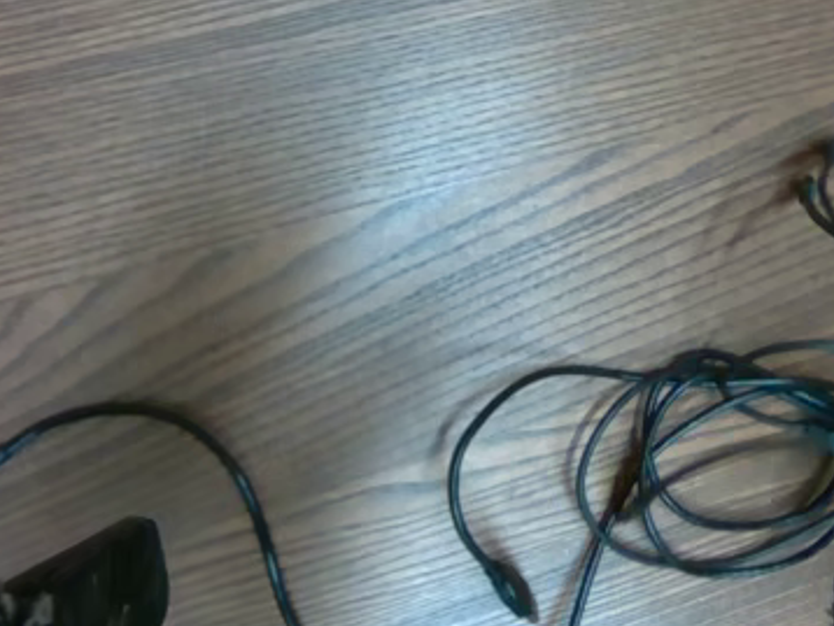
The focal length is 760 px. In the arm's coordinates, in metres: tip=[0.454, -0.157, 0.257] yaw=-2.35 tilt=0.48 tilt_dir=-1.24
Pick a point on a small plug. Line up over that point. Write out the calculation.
Small plug: pixel (506, 580)
Where the gripper would land: (382, 355)
Offset right in the image ≈ 0.060 m
Offset up in the image ≈ -0.109 m
Image right, in the arm's axes = (cos(yaw), sin(yaw)) = (cos(-2.35), sin(-2.35)) = (-0.703, -0.711)
Image up, in the arm's axes = (-sin(yaw), cos(yaw)) = (0.711, -0.703)
Move = offset right × image right + offset up × image up = 0.060 × (-0.703, -0.711) + (-0.109) × (0.711, -0.703) = (-0.120, 0.034) m
New position = tip + move = (0.454, -0.157) + (-0.120, 0.034) = (0.334, -0.123) m
Distance to move = √((-0.120)² + 0.034²) = 0.125 m
Lined up before the move (within 0.02 m)? 0.125 ≥ 0.02, so no
